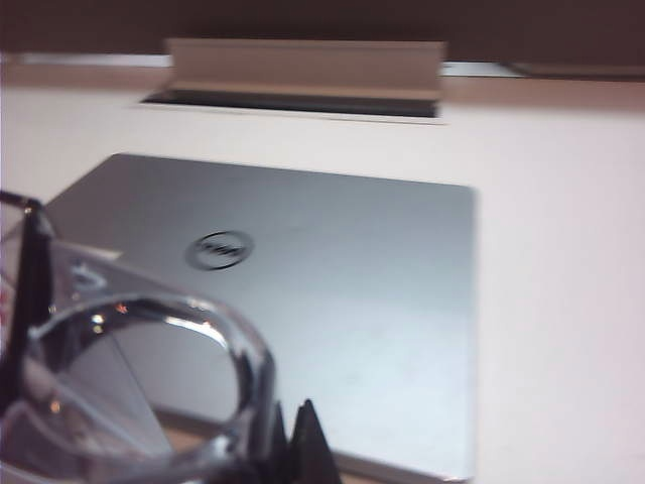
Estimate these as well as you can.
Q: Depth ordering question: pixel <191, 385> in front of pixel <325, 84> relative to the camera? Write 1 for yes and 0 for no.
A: 1
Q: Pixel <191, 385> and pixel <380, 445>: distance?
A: 0.093m.
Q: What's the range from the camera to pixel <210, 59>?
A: 0.626m.
